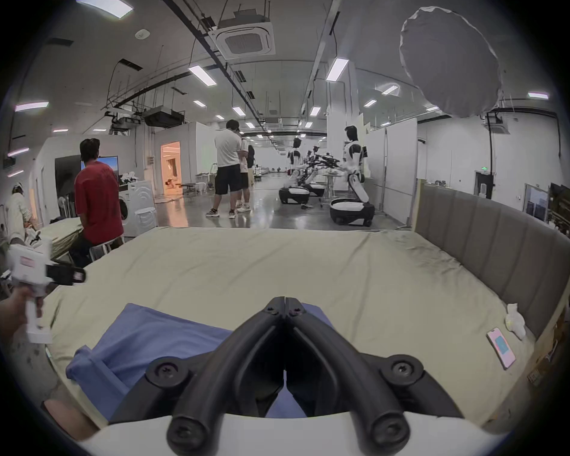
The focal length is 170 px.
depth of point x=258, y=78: 18.0 ft
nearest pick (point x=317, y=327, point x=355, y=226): Point x=317, y=327
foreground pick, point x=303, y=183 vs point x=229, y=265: Point x=229, y=265
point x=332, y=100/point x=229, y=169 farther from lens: Point x=332, y=100
